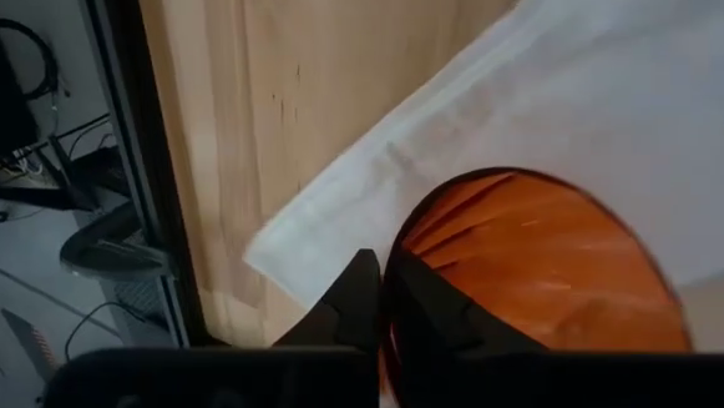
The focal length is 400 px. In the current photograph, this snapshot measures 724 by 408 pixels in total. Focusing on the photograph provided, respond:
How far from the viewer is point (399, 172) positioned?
0.181 m

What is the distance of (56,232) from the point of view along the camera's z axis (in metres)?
1.815

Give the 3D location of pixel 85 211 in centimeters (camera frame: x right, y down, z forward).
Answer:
(-47.2, 1.3, 67.2)

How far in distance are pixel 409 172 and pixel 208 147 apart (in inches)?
4.85

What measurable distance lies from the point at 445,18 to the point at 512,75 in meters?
0.033

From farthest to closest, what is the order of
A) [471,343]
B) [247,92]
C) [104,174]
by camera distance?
[104,174] > [247,92] > [471,343]

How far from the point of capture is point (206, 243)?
27.8cm

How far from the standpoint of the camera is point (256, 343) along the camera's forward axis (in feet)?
1.035

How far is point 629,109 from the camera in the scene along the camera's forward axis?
135 millimetres

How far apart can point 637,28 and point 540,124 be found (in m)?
0.039

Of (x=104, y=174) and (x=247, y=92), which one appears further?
(x=104, y=174)

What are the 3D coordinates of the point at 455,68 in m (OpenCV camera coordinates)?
(0.034, -0.050, 0.148)

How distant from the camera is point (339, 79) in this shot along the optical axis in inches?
7.02

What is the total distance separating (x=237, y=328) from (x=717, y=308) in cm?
29.0

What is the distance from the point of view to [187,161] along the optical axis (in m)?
0.245

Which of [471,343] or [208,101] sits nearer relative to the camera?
[471,343]

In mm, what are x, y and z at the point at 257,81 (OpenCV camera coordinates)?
(-51, -60, 196)

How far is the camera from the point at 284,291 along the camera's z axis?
26.6 cm

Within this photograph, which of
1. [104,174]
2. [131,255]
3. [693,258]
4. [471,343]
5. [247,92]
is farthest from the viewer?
[104,174]

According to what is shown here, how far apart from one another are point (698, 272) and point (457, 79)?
0.120 meters

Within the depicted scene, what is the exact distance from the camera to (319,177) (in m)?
0.207

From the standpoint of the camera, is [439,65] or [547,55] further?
[439,65]

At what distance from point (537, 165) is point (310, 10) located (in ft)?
0.366
